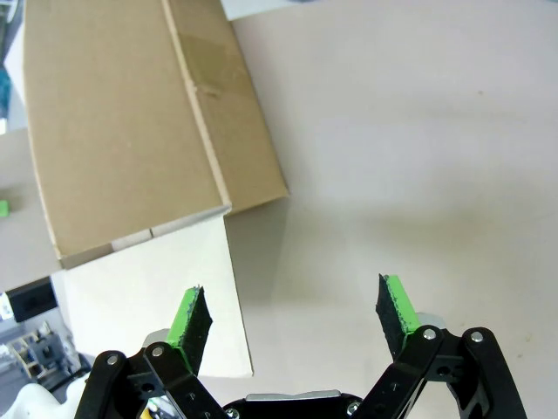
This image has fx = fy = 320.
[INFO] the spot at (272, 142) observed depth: 0.317 m.
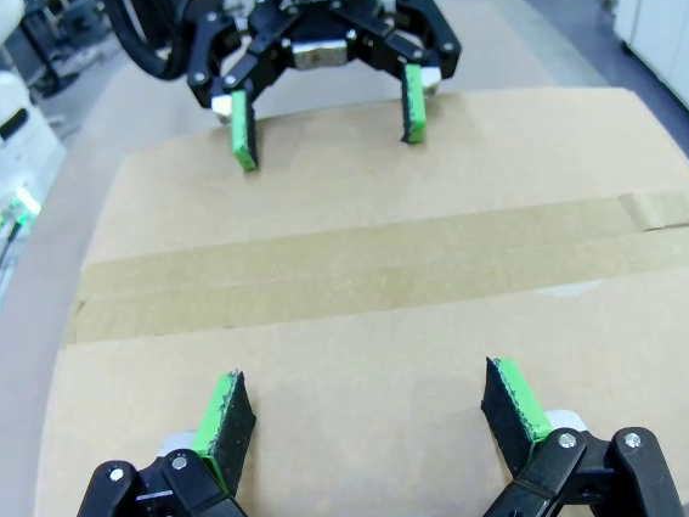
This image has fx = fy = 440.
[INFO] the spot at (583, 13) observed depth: 2.294 m.
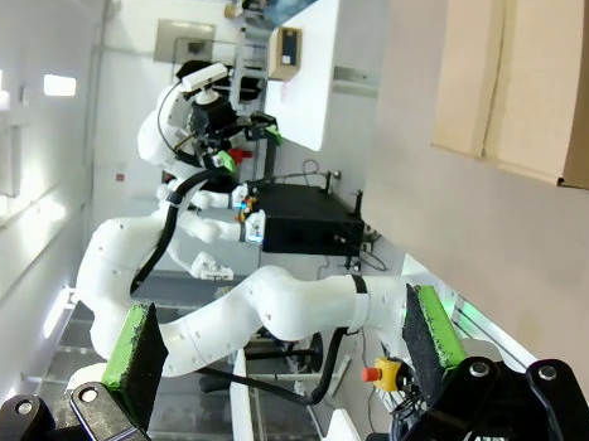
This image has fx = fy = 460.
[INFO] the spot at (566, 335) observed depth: 0.456 m.
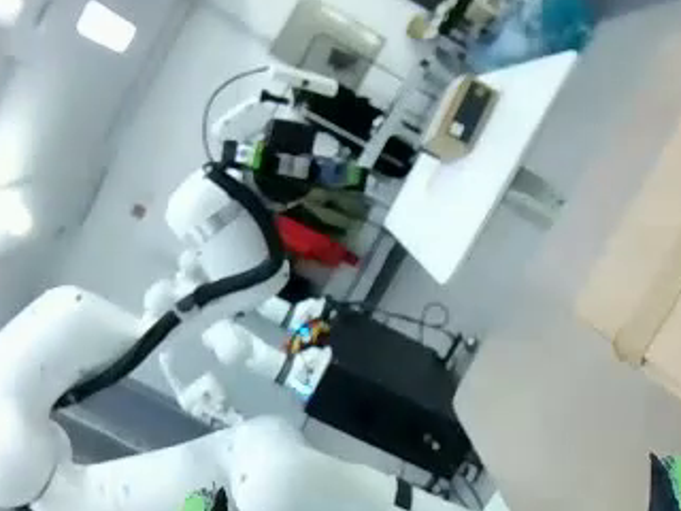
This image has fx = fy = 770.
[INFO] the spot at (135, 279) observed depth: 5.476 m.
